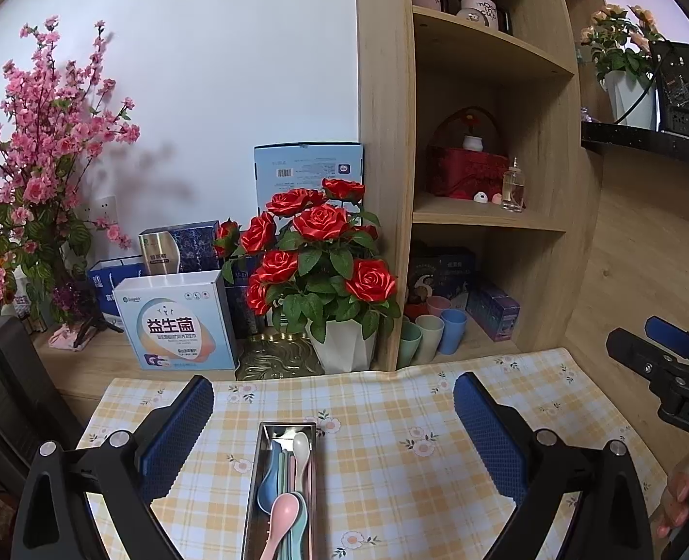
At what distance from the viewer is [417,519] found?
1.059ft

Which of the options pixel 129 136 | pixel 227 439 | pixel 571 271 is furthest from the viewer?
pixel 571 271

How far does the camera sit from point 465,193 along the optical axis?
2.239ft

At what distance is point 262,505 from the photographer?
322mm

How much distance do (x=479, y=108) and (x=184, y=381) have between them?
104.8cm

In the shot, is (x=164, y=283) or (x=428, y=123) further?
(x=428, y=123)

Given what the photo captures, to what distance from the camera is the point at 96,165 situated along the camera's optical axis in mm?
648

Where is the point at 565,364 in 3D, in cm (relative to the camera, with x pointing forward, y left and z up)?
(61.8, -59.9, -22.0)

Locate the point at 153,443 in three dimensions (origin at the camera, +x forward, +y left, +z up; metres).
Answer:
(0.061, 0.053, -0.045)

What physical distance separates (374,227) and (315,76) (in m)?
0.480

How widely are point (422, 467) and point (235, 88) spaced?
96.9 cm

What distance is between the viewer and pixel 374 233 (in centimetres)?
59.0

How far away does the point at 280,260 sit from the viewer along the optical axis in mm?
435

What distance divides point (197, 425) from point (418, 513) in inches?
16.30

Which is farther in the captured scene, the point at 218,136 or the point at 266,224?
the point at 218,136

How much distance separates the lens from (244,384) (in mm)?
592

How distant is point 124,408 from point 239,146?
72.0 cm

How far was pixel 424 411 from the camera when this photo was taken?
53.2 centimetres

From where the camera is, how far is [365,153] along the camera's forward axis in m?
0.704

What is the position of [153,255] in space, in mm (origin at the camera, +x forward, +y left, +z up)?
(632, 473, 64)

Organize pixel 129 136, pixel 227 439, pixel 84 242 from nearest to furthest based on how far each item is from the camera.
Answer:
pixel 227 439 → pixel 129 136 → pixel 84 242

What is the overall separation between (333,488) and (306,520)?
0.270 feet

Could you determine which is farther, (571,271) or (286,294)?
(571,271)
